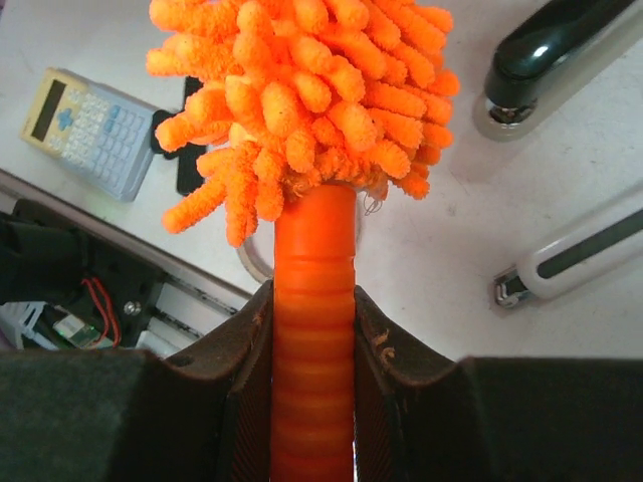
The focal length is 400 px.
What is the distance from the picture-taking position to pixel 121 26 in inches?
14.69

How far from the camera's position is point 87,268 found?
1.089 feet

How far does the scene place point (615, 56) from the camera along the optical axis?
0.221 m

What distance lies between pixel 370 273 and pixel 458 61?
0.147 meters

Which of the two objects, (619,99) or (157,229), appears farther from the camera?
(157,229)

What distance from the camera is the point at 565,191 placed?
8.77 inches

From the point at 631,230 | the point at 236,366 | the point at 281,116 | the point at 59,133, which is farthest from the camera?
the point at 59,133

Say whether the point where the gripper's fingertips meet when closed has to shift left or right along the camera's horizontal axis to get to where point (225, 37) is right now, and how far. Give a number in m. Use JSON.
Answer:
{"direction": "left", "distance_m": 0.023}

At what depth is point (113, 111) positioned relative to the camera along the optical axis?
34.2 centimetres

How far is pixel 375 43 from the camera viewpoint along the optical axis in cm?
11.0

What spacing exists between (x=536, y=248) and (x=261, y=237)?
0.178 meters

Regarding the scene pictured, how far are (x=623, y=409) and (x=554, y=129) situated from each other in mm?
239

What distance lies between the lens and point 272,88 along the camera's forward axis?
0.320 ft

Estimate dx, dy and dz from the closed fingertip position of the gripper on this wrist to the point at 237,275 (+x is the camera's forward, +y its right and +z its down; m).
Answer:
(0.147, -0.060, 0.005)

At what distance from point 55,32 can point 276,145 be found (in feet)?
1.469

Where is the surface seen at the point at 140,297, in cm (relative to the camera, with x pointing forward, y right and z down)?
(31.4, -14.3, 4.2)

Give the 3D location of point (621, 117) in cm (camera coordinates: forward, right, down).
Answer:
(21.7, 16.5, -7.0)

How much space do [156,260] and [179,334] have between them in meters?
0.064

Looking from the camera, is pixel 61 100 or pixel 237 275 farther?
pixel 61 100

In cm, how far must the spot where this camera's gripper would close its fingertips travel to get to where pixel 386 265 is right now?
11.5

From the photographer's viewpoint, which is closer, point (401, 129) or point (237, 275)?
point (401, 129)

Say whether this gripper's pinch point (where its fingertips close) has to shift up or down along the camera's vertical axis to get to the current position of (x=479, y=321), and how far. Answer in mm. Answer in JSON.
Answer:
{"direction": "down", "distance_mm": 27}

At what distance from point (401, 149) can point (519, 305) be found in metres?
0.155

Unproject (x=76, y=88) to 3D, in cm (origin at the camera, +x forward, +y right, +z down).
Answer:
(36.4, -22.5, -14.5)

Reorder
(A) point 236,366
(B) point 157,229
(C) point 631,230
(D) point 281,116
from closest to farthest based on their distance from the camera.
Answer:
(A) point 236,366, (D) point 281,116, (C) point 631,230, (B) point 157,229

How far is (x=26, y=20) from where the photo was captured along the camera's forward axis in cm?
42.9

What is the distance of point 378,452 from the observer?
0.225ft
